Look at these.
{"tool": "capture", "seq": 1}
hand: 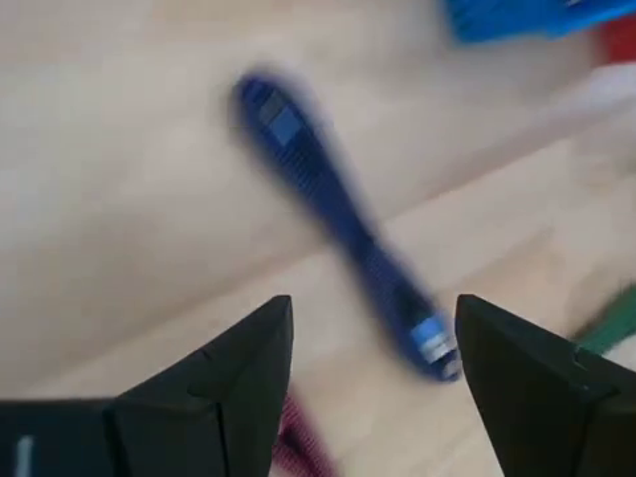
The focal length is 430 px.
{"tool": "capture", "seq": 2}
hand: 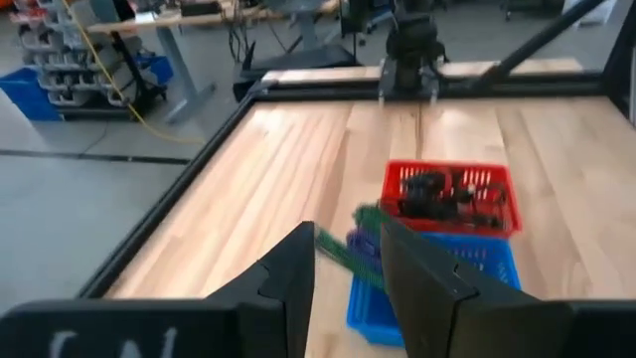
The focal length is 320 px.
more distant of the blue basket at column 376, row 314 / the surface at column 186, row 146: surface at column 186, row 146
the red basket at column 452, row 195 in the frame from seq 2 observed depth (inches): 15.3
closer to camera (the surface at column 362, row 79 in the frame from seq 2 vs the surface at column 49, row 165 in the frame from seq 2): surface at column 362, row 79 in the frame from seq 2
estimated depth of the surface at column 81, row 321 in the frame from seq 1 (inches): 6.1
